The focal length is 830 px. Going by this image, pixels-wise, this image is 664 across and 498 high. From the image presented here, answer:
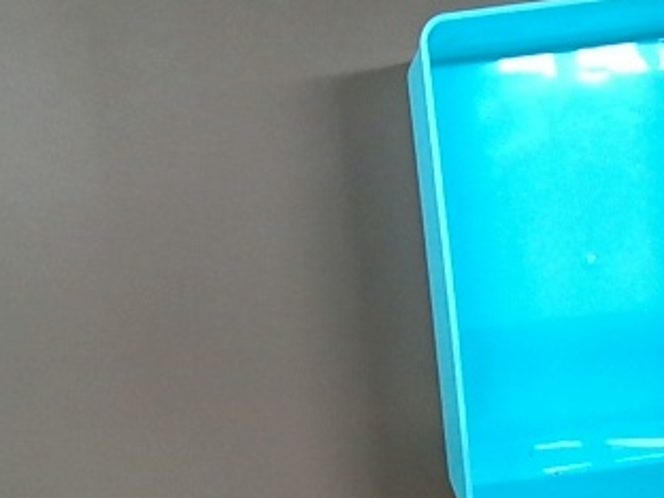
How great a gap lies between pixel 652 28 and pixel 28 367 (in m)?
0.477

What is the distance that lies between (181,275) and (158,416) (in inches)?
3.94

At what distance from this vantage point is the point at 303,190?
0.565 meters

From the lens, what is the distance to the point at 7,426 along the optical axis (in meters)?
0.556

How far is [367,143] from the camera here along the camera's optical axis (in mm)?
568

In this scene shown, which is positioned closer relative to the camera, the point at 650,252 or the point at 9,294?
the point at 9,294

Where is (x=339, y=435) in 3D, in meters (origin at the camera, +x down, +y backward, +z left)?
(0.131, -0.577, -0.004)

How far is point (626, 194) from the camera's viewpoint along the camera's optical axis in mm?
586

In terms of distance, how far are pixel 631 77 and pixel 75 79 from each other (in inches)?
14.86

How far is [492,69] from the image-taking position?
1.883 feet

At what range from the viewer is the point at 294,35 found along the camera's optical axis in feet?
1.835

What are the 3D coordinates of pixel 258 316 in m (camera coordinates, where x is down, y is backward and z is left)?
(0.047, -0.567, 0.052)

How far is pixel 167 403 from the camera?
56.5 centimetres

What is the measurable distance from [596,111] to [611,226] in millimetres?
79

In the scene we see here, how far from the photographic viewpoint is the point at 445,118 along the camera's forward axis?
573mm

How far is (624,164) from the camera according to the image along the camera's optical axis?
1.920ft

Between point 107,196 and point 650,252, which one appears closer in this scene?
point 107,196

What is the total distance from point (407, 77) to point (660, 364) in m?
0.268

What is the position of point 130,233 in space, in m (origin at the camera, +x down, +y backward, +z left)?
(-0.011, -0.557, 0.138)

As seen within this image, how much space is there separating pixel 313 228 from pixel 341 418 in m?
0.134
